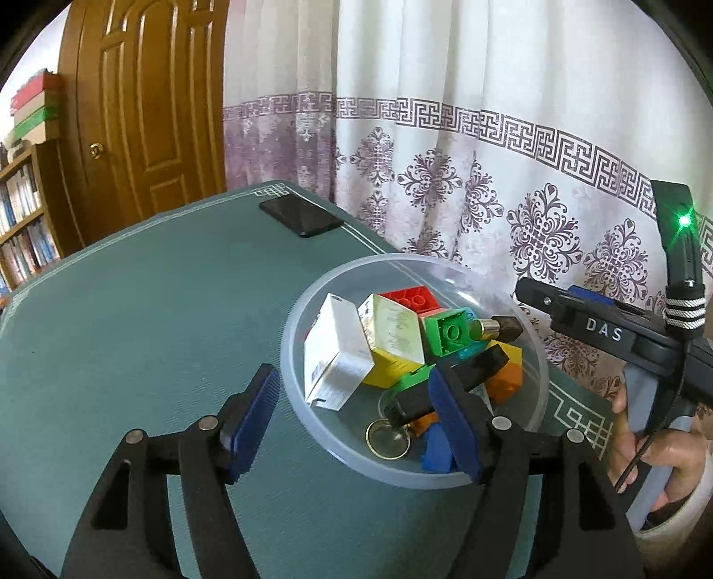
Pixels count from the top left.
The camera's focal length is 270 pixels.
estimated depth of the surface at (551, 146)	22.3 cm
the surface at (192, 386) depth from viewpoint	19.9 cm
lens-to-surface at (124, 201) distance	87.0 cm
